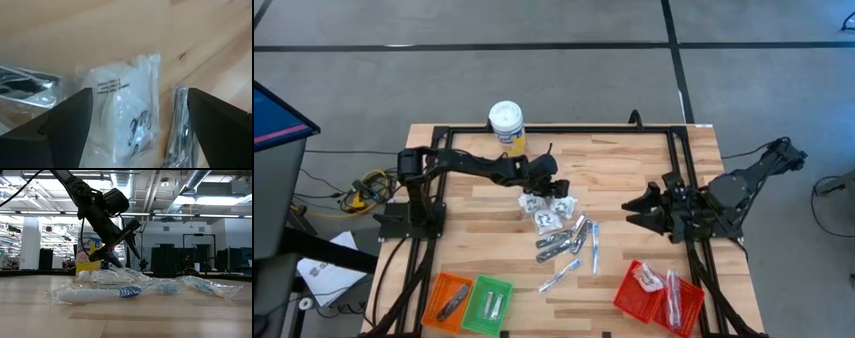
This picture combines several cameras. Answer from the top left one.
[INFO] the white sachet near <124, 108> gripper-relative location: Left 11 millimetres; down 16 millimetres; forward 12 millimetres.
